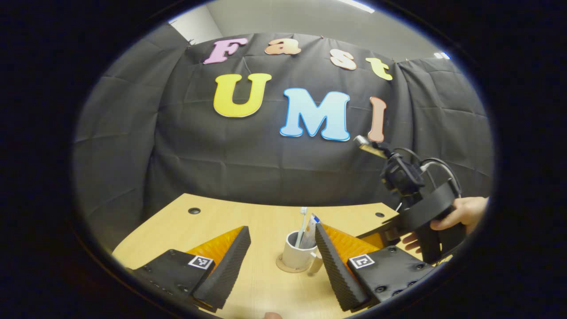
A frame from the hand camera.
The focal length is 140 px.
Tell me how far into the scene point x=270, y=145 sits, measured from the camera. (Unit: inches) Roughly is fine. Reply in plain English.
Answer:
I'd estimate 31 in.
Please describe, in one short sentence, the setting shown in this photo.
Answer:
The setting is an indoor workspace with a light wooden table in front of a black cloth backdrop.
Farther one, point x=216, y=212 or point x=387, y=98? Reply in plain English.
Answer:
The farther one is point x=387, y=98.
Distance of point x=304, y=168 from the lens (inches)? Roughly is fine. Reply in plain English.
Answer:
It's roughly 32 in from the lens.
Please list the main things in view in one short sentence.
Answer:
In view are a light-coloured cup holding toothbrushes, a round coaster, a table, colourful letters on black cloth, gripper jaws, and a hand holding a black device.
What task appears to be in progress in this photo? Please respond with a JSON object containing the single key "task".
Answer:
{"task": "handling a cup that holds toothbrushes, or the items inside it, with a gripper"}
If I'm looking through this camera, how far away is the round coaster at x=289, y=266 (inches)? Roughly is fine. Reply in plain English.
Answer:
About 12 in from the camera.
